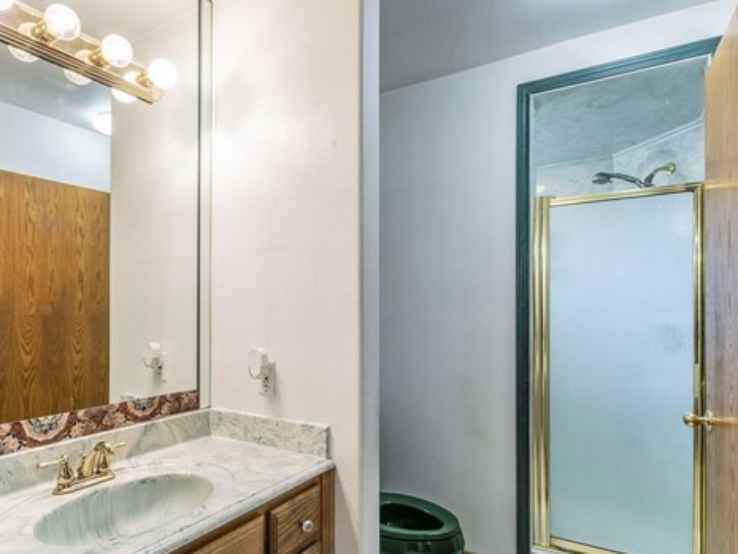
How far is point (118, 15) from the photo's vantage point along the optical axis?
1.40m

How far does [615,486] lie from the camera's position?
213cm

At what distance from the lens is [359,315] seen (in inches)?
51.7

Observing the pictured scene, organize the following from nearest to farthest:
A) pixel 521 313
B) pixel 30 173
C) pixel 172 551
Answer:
pixel 172 551 < pixel 30 173 < pixel 521 313

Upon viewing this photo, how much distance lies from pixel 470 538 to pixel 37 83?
242 cm

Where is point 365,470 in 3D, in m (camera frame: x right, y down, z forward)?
(-0.01, 0.55, 1.33)

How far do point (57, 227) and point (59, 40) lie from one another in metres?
0.51

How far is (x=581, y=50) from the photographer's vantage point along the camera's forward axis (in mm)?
2069

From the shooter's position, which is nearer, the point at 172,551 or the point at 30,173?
the point at 172,551

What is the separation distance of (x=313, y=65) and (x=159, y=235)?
75cm

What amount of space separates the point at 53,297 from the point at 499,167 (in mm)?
1855

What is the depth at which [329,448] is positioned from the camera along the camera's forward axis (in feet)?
4.43

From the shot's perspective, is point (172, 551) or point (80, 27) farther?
point (80, 27)

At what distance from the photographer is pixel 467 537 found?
220 cm

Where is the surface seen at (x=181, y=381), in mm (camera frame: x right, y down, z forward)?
(-632, 353, 1523)

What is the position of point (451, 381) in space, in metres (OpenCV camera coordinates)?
(0.39, 0.50, 2.27)

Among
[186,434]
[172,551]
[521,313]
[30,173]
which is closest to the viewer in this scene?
[172,551]

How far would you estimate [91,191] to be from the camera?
4.45 feet

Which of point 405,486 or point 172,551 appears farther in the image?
point 405,486

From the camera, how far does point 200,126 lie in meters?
1.61

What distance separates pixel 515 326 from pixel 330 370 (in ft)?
3.59

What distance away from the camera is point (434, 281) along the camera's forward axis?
2.33 meters

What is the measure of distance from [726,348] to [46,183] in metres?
1.89
